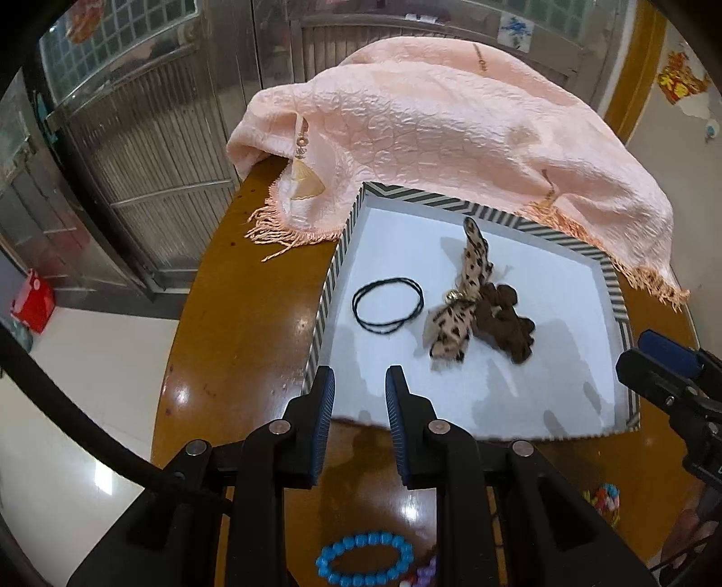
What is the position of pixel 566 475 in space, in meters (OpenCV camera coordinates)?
(0.192, 0.161, 0.166)

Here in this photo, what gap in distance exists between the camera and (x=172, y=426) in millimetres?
185

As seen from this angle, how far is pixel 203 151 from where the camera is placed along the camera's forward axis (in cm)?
58.5

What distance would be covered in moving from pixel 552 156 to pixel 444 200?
0.665 ft

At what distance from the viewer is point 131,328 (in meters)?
1.06

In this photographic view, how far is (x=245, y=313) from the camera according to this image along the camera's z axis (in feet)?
0.80

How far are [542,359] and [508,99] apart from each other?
0.39 meters

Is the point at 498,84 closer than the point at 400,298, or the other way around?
the point at 400,298

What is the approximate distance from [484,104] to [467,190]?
0.13 meters

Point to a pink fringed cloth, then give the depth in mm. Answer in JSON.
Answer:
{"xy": [451, 136], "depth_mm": 262}

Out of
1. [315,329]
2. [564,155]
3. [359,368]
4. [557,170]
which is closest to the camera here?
[315,329]

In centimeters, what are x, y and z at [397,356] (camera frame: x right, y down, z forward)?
(2.9, 4.3, 22.2)

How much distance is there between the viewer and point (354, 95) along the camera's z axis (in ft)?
0.80

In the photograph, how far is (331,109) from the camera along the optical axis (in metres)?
0.26

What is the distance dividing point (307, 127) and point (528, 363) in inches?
12.48

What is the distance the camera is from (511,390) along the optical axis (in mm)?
209

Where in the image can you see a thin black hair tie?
[388, 305]

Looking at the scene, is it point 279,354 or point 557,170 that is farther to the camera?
point 557,170

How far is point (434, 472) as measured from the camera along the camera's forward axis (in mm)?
66

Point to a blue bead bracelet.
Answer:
[363,558]
